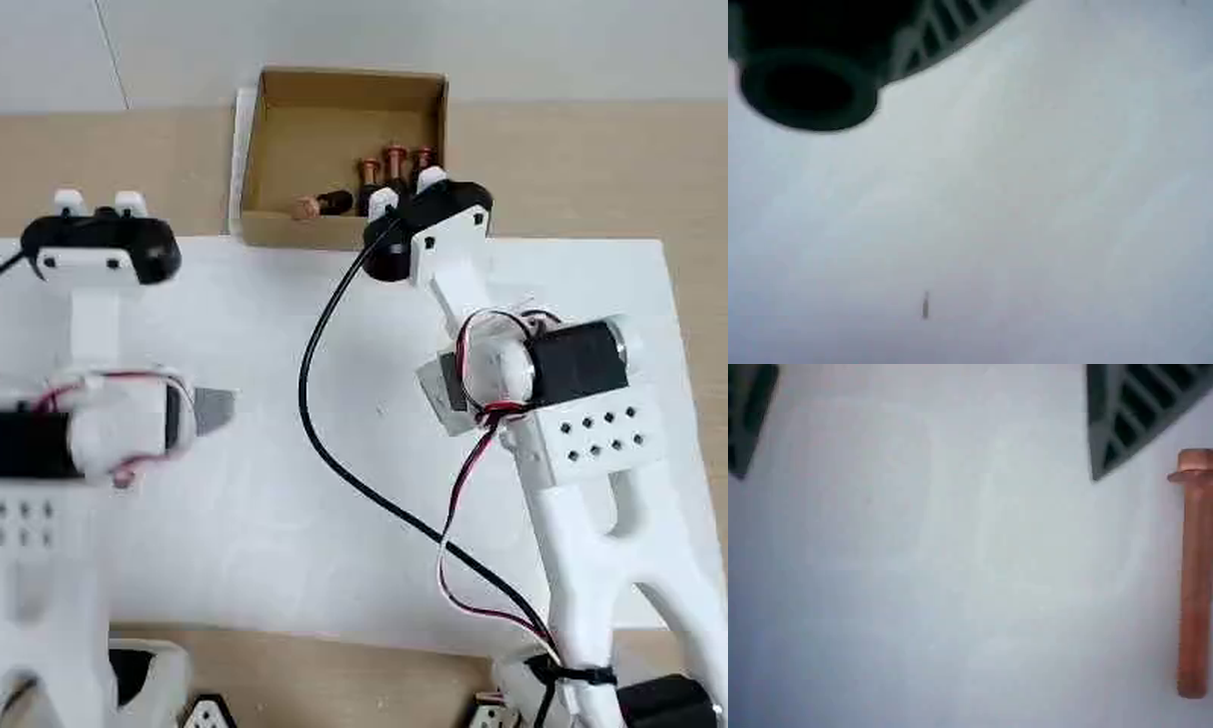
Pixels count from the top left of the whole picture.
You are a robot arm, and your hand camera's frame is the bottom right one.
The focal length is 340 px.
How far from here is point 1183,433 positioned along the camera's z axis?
225 mm

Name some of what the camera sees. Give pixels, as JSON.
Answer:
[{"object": "copper bolt", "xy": [1191, 577]}, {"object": "white sheet", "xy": [956, 592]}]

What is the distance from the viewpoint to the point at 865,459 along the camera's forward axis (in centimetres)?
22.3
